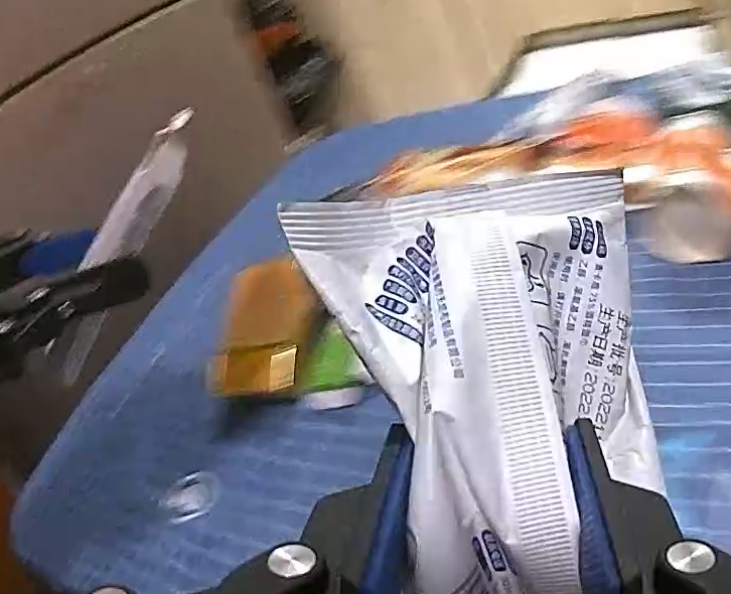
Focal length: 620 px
(1) Order the spot at (484, 322) and the spot at (371, 164) by distance to the camera: which is closest?
(A) the spot at (371, 164)
(B) the spot at (484, 322)
Solution: B
(2) If you stretched a string from the spot at (283, 575) straight to the spot at (371, 164), how long would it be?
(A) 0.808 m
(B) 0.555 m
Solution: B
(3) From this vantage point, how far off is the spot at (283, 575)?
(A) 0.154 m
(B) 0.079 m
Solution: B
(4) Determine the distance from the spot at (560, 58) to the spot at (301, 94).
(A) 1.034 m
(B) 1.507 m
(C) 2.198 m
Solution: B
(5) When you look at this picture and think about how far things are from the camera, which would you say is nearer, the spot at (560, 58) or the spot at (497, 308)?
(A) the spot at (560, 58)
(B) the spot at (497, 308)
Solution: B
(6) Tell which is farther away: the spot at (301, 94) or the spot at (610, 320).
(A) the spot at (610, 320)
(B) the spot at (301, 94)
Solution: B
